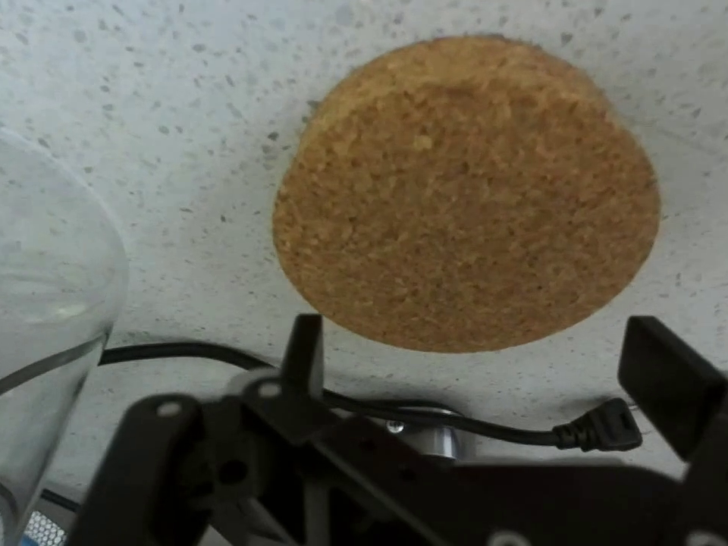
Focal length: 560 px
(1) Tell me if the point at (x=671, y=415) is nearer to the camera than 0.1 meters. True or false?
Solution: False.
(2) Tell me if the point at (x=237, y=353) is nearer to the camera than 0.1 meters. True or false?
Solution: False.
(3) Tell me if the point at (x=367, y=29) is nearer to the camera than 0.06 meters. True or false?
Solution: False.
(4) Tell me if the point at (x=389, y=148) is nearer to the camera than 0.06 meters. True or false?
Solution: False.
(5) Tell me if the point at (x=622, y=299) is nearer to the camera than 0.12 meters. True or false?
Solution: False.
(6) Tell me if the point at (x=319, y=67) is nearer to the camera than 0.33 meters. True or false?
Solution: True.
